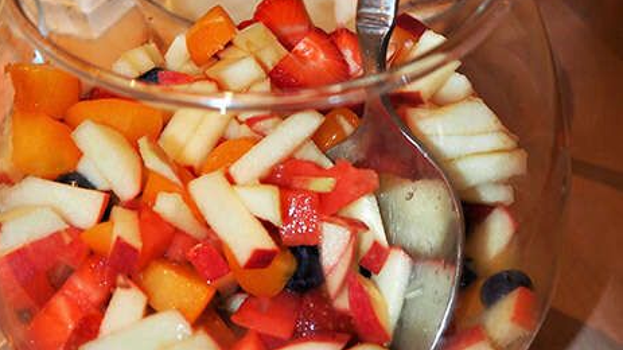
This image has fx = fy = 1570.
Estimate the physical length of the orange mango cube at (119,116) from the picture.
0.027 metres
